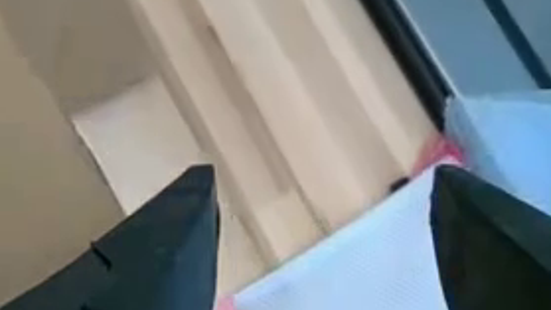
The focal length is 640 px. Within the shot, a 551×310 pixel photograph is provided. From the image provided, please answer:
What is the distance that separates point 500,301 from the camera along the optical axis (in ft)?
0.28

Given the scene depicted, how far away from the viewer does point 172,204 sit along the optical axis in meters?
0.09

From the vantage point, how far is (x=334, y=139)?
1.589 feet

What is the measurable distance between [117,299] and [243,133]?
388 millimetres

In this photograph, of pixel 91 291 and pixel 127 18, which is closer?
pixel 91 291

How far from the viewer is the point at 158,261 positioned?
2.85 inches

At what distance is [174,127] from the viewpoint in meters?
0.43

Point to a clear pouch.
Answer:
(370,305)

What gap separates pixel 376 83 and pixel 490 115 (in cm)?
9.7

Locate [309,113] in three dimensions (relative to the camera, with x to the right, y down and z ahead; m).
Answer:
(0.025, -0.032, 0.481)

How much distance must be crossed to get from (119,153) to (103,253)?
13.94 inches

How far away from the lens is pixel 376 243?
475 millimetres

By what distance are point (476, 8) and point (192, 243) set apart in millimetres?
1823

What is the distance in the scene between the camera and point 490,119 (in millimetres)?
518

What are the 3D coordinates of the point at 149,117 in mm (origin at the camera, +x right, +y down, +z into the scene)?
(-85, -26, 431)

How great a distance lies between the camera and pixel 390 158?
49.7 centimetres

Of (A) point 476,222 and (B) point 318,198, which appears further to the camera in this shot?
(B) point 318,198

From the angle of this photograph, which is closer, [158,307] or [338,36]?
[158,307]
